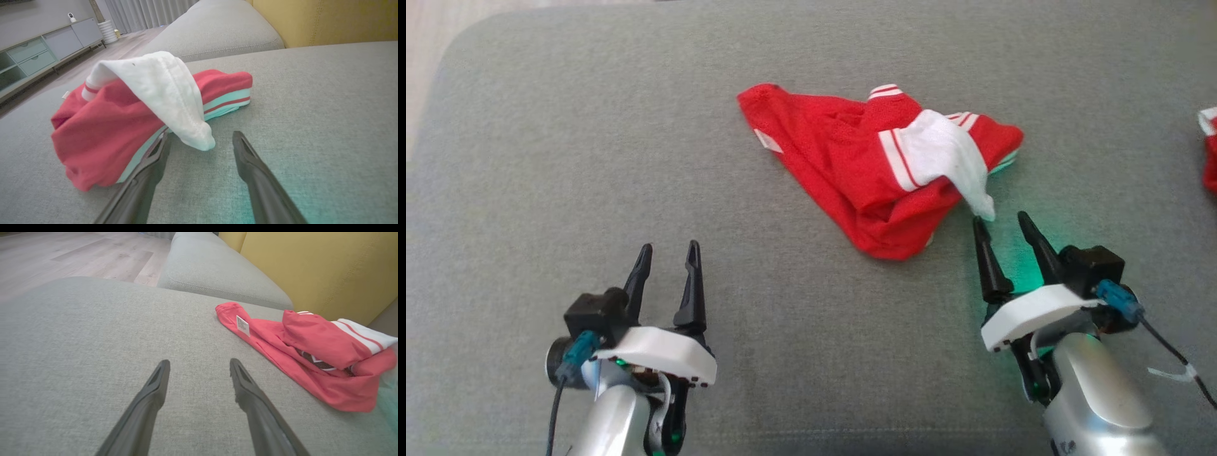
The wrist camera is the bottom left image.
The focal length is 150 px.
The distance from the camera to the garment at column 311, row 356 comes out to 19.8 cm.
The camera depth at the surface at column 120, row 391 is 14.7 cm.
Checking the white label at column 243, row 325 against the yellow backrest at column 311, row 269, the farther from the camera turns out to be the yellow backrest.
The surface at column 287, row 355 is at a depth of 21.9 cm.
The camera's distance to the surface at column 308, row 377 is greater than its distance to the surface at column 209, row 446 by 6.5 cm.
The photo places the surface at column 108, row 249 at a depth of 169.8 cm.
The depth of the surface at column 323, row 385 is 18.7 cm.
In the real scene, the garment at column 311, row 356 and the white label at column 243, row 325 are separated by 9.9 cm, point to point.
